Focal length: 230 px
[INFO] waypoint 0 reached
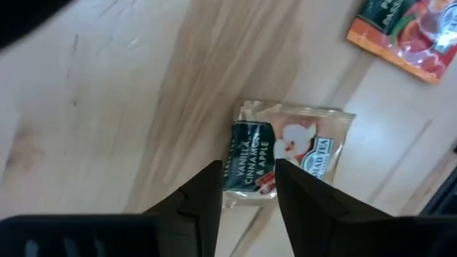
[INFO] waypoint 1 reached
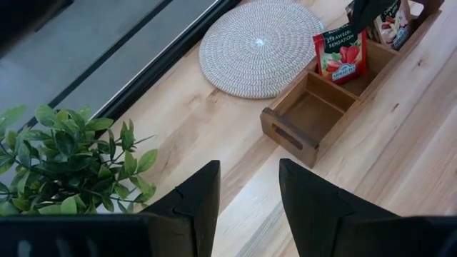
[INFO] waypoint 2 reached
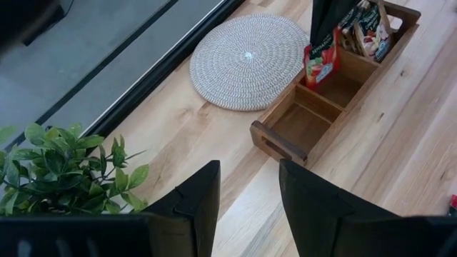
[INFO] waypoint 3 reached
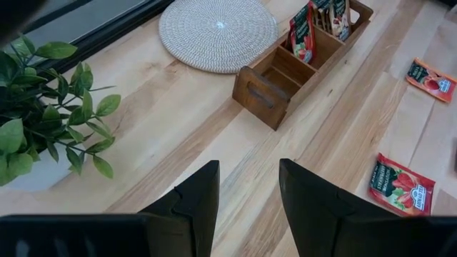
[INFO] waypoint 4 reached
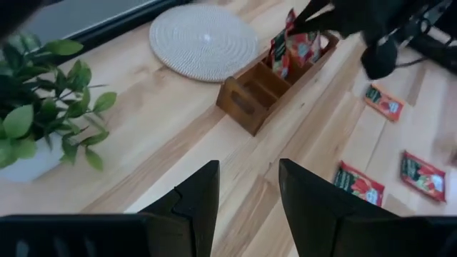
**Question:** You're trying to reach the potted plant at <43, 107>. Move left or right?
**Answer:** left

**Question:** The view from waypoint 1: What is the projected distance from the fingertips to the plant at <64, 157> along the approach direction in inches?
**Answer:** Approx. 3.6in.

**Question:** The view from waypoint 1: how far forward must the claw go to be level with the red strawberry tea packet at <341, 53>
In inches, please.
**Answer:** 7.7in from the fingertips.

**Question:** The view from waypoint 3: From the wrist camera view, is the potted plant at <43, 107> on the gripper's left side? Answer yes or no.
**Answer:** yes

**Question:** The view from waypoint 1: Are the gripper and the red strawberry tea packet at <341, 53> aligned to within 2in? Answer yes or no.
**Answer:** no

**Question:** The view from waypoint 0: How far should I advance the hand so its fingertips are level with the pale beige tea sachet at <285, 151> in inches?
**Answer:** About 1.3in.

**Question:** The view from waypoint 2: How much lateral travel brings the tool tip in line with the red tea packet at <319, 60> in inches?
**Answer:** Best guess: 3.8in right.

